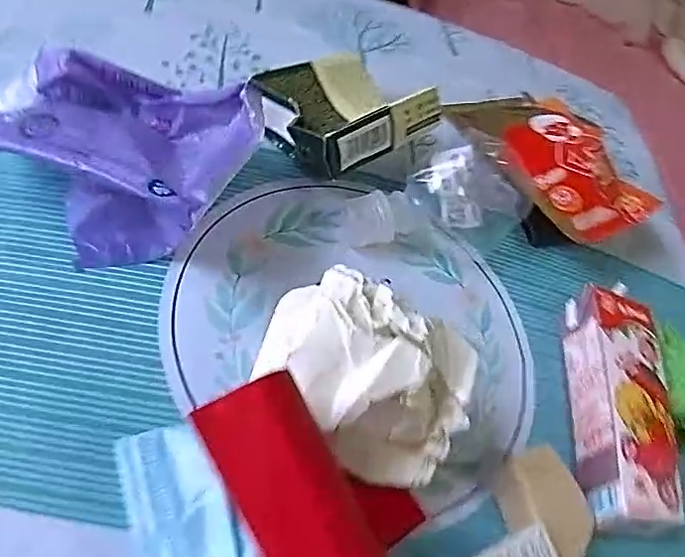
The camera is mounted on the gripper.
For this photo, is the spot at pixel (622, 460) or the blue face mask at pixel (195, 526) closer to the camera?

blue face mask at pixel (195, 526)

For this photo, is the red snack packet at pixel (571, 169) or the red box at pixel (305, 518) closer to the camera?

red box

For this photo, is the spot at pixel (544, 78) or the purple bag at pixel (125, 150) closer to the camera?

purple bag at pixel (125, 150)

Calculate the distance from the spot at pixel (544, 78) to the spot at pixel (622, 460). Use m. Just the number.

0.389

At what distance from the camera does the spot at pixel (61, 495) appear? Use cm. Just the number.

21.7

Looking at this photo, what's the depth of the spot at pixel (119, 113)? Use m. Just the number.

0.285

